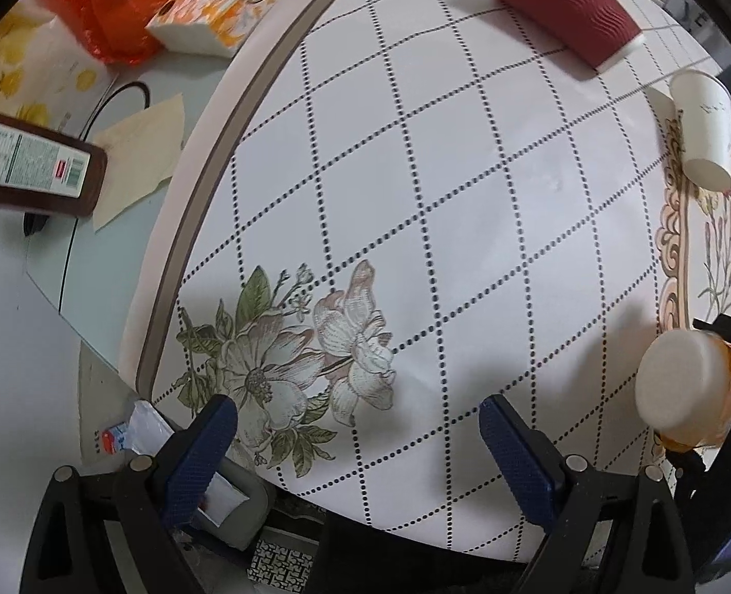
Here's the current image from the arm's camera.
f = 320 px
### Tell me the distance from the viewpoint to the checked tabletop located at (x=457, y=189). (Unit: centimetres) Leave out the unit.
17.2

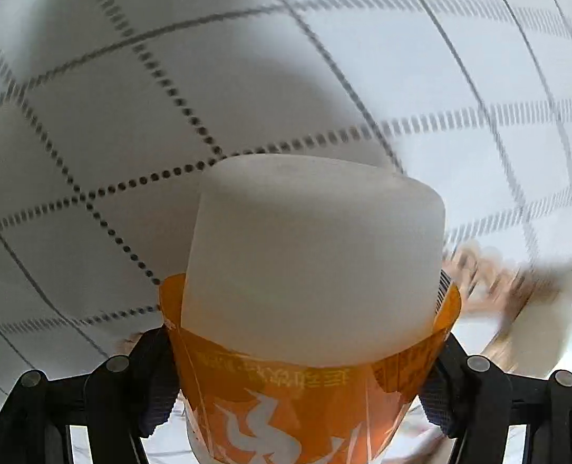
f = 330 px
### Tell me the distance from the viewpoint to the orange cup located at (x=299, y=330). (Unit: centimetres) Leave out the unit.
6.7

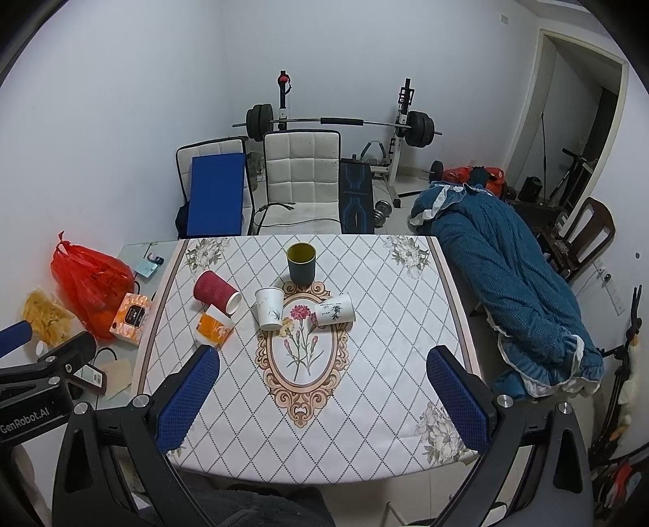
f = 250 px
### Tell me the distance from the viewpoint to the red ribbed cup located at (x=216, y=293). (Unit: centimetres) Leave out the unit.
57.5

